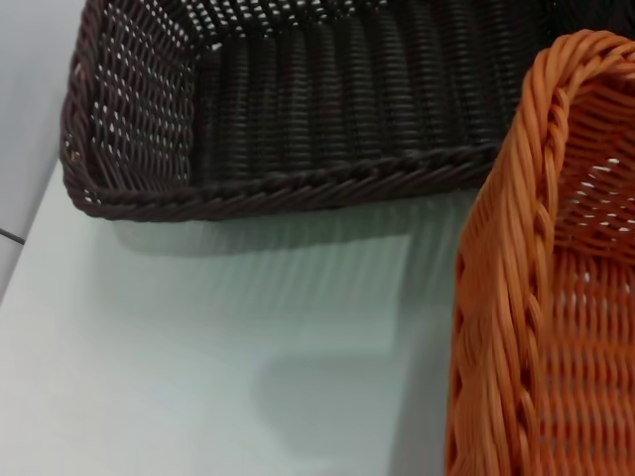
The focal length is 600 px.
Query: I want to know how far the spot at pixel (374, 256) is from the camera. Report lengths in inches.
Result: 14.9
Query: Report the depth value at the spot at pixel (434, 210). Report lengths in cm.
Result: 38.0
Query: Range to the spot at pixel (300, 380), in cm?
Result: 35.9
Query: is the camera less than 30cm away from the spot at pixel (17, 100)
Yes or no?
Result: no
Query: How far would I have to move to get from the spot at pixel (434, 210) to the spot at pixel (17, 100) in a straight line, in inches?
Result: 13.2
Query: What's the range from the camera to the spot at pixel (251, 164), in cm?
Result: 44.4
